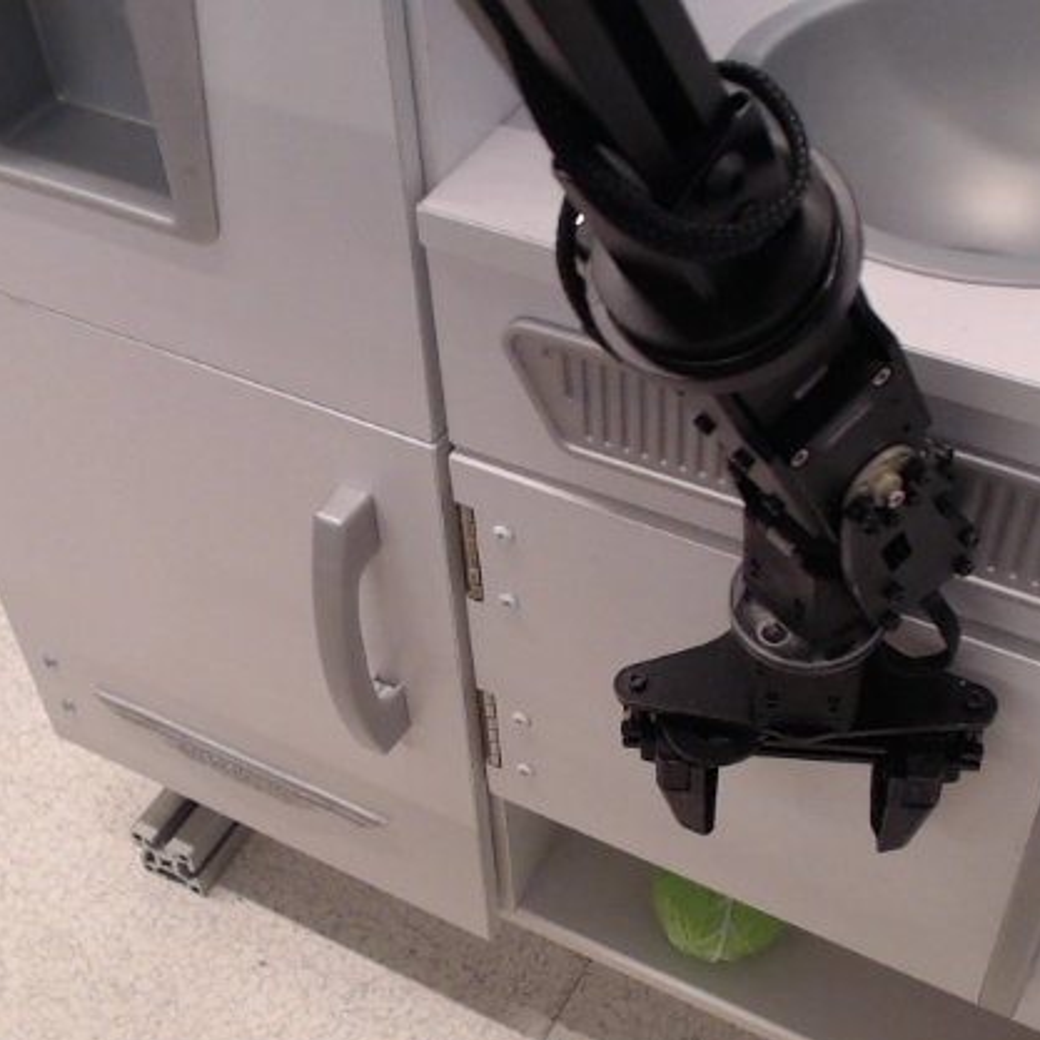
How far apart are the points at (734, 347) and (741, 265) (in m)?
0.016
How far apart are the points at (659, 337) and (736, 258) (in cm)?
2.4
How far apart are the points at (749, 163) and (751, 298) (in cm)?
2.5
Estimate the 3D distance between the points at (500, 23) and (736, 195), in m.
0.046
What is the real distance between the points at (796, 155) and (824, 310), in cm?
2.7
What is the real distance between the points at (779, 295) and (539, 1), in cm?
7.9
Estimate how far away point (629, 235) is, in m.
0.230
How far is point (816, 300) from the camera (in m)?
0.243
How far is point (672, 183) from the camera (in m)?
0.218
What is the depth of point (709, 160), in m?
0.222
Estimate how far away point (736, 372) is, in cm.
25.2
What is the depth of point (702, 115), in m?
0.215
